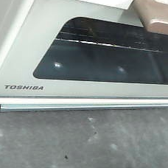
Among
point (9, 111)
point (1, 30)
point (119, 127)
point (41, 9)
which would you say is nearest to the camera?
point (41, 9)

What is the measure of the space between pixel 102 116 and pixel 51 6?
0.731 ft

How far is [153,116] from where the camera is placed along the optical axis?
1.595ft

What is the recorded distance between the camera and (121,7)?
26.2cm

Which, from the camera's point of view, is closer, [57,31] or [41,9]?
[41,9]

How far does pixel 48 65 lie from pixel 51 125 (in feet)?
0.32

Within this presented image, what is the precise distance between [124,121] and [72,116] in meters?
0.08

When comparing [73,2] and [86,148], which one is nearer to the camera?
[73,2]

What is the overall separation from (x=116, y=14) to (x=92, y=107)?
0.17m

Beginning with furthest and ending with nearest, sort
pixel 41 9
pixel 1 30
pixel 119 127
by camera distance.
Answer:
1. pixel 119 127
2. pixel 1 30
3. pixel 41 9

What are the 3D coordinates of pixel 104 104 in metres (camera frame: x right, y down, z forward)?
(0.027, 0.027, 0.420)

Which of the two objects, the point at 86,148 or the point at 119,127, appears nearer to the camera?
the point at 86,148

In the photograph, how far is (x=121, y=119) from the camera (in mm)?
452

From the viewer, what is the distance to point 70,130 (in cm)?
40.0

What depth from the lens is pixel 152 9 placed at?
0.25m

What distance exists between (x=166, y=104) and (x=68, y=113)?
0.495ft

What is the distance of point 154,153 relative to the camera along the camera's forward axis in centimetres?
44.4

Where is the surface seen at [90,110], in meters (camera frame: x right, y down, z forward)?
(0.008, 0.034, 0.434)

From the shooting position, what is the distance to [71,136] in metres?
0.40

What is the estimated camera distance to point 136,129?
455mm

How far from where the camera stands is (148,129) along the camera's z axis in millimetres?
465

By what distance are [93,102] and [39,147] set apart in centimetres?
8.5

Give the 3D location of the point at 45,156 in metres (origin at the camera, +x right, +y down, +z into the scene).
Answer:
(-0.043, 0.080, 0.363)
